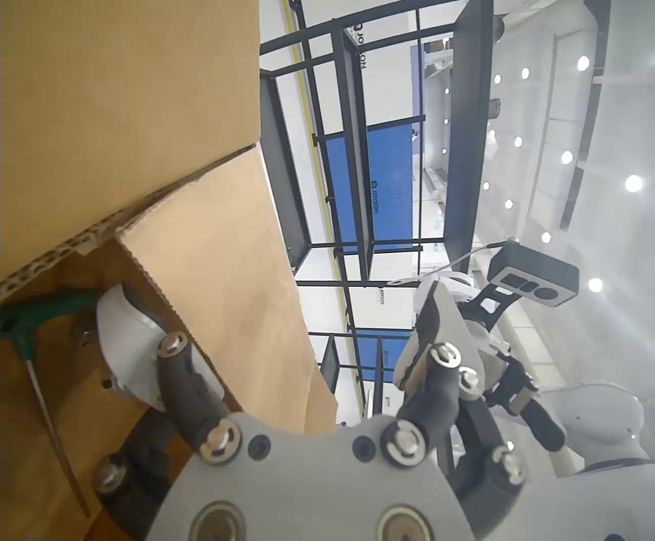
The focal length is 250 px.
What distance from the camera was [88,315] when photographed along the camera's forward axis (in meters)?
0.190

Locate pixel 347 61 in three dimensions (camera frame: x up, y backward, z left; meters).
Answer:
(0.590, -0.652, -0.095)

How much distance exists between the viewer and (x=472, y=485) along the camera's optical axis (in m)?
0.057

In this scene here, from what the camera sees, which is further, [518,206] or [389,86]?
[518,206]

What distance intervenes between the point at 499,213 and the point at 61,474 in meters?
6.967

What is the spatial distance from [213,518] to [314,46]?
2.989 metres

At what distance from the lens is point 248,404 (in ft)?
0.432

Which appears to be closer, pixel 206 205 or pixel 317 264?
pixel 206 205

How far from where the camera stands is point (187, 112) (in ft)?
0.285

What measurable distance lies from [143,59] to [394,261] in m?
3.228

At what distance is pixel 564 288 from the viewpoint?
0.198 metres

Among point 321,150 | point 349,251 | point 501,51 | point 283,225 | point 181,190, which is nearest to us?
point 181,190

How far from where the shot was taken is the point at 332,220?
317.9cm

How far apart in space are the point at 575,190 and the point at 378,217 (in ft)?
11.881

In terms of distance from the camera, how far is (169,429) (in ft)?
0.263

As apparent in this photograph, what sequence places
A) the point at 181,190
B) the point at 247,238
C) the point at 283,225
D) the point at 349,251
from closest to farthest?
1. the point at 181,190
2. the point at 247,238
3. the point at 283,225
4. the point at 349,251

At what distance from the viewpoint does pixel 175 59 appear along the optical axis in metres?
0.075

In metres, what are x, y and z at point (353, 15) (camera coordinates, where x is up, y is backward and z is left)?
(0.594, -0.523, -0.094)

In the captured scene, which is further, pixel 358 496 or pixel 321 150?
pixel 321 150

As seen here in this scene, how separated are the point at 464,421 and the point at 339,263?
3219 mm

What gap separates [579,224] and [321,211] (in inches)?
170.64

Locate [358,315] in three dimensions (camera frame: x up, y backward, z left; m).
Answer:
(-0.601, -3.656, -0.675)

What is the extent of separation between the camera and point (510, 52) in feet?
13.853
